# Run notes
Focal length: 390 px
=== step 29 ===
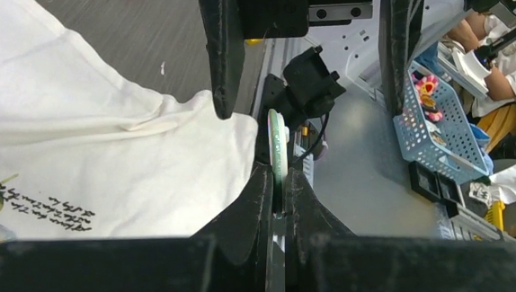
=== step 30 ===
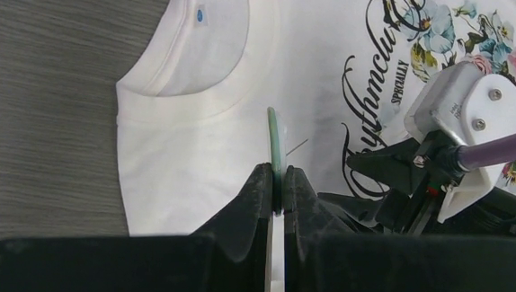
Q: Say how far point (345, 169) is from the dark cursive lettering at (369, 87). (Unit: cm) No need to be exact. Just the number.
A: 8
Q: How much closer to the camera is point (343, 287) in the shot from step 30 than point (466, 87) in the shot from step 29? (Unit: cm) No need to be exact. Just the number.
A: 132
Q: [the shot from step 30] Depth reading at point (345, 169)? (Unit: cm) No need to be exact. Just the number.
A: 35
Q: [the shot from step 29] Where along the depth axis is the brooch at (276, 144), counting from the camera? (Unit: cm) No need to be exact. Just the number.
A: 14
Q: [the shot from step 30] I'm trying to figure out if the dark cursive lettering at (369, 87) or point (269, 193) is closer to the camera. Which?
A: point (269, 193)
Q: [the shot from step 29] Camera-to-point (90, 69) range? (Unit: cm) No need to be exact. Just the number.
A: 50
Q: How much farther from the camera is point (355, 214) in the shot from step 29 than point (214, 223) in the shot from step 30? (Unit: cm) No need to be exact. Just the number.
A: 56
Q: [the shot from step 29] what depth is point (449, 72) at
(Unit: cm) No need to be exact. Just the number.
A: 133
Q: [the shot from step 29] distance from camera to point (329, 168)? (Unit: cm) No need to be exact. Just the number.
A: 68
